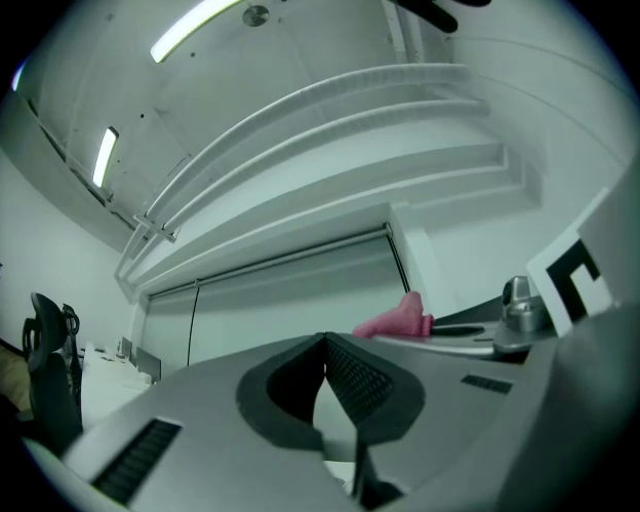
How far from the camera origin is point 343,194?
873 mm

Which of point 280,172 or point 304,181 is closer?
point 304,181

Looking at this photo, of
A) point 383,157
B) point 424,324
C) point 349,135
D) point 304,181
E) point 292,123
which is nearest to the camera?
point 424,324

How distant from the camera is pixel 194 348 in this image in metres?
1.027

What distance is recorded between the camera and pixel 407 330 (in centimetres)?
11.1

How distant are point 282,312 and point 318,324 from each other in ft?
0.808

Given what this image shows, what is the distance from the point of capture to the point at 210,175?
5.637 feet

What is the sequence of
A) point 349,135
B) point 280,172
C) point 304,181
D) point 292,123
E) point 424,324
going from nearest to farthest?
point 424,324
point 349,135
point 304,181
point 280,172
point 292,123

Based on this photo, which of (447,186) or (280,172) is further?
(280,172)

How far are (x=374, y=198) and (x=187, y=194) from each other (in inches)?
103.56

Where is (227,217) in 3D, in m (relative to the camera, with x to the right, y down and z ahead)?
(-0.703, -0.296, 1.054)

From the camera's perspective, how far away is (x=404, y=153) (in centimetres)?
69.4

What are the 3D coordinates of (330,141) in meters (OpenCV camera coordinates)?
(0.049, -0.541, 0.628)

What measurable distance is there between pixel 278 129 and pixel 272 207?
3.955 feet

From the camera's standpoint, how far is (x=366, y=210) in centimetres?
76.8

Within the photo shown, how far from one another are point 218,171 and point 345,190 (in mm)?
1866

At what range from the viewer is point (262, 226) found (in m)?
1.030

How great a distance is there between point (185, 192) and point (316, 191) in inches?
90.31

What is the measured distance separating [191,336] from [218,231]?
3.363ft

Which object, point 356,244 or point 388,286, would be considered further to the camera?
point 356,244

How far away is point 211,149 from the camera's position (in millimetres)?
595

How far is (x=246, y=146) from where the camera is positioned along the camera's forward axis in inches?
59.79

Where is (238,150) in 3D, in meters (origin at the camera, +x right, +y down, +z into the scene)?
(-0.991, -1.285, 1.541)
